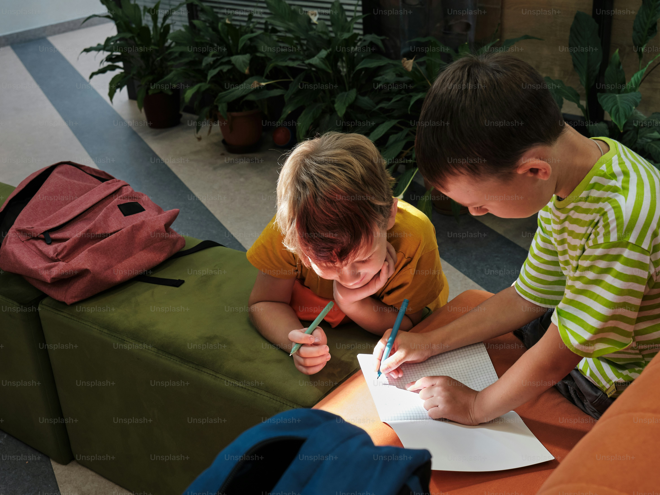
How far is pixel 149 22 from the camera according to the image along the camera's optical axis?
4.93m

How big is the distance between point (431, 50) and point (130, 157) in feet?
6.78

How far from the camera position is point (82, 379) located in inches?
60.6

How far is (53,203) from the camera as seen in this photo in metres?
1.68

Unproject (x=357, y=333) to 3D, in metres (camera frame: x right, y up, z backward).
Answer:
(0.06, -0.19, -1.39)

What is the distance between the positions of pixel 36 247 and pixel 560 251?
1.22 metres

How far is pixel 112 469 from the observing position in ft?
5.40

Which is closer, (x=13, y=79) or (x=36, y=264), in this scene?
(x=36, y=264)

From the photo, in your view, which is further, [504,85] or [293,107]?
[293,107]

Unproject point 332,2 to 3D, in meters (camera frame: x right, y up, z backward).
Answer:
(0.02, 1.46, -3.70)

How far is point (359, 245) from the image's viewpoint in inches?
45.3

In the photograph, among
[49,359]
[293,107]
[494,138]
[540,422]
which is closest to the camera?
[494,138]

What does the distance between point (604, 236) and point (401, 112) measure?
2.28 m

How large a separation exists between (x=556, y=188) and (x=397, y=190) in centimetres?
189

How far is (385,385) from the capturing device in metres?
1.18

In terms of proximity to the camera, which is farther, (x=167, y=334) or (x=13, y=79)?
(x=13, y=79)

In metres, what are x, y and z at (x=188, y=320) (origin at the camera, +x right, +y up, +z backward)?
(-0.32, -0.17, -1.41)

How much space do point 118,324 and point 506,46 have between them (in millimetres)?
2173

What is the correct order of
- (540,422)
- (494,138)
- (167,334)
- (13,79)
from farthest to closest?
(13,79), (167,334), (540,422), (494,138)

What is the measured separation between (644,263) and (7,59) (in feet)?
22.4

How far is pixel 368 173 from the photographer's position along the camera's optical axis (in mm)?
1178

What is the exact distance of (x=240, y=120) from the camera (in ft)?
12.9

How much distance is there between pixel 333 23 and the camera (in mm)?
3364
